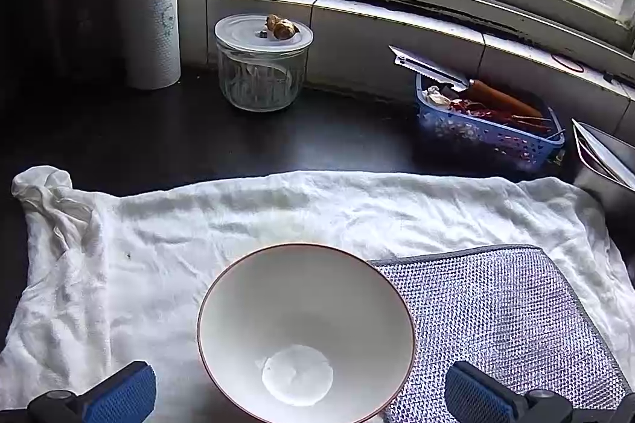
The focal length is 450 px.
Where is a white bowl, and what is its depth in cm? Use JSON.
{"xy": [305, 338], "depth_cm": 26.7}
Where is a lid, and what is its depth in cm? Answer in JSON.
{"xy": [238, 32], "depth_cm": 41.8}
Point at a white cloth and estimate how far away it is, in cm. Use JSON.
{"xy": [121, 272], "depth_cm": 31.1}
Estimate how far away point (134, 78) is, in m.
0.480
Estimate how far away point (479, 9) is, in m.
0.447
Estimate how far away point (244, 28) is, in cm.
42.7
